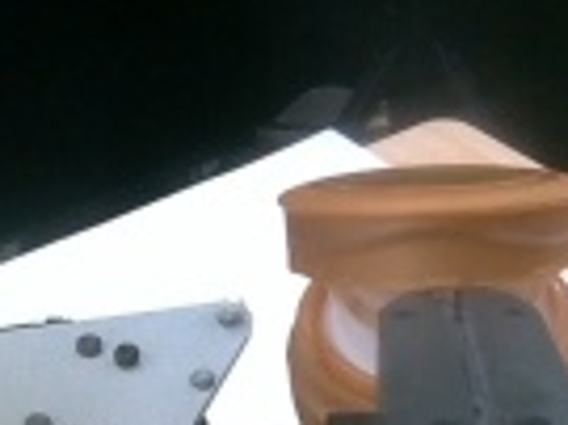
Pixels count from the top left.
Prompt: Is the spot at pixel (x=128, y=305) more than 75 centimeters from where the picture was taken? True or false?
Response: False.

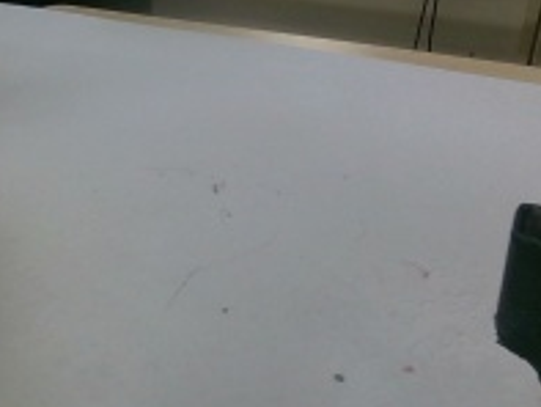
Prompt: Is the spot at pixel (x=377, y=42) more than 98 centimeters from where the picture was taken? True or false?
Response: True.

